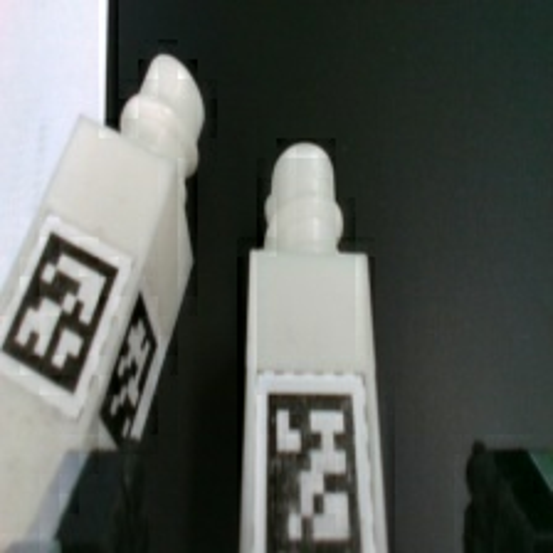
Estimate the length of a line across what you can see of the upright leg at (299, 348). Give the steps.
Actual size ≈ 3.0 cm
Opposite edges: (248, 348), (374, 348)
Apparent size = 374 - 248 = 126 px
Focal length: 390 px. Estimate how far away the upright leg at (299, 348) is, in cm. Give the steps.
Distance from the camera = focal length * actual size / apparent size = 390 * 3.0 / 126 = 9.3 cm
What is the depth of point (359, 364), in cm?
9.3
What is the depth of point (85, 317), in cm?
9.2
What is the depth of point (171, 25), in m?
0.164
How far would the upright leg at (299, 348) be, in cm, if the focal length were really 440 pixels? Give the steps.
Distance from the camera = focal length * actual size / apparent size = 440 * 3.0 / 126 = 10.5 cm
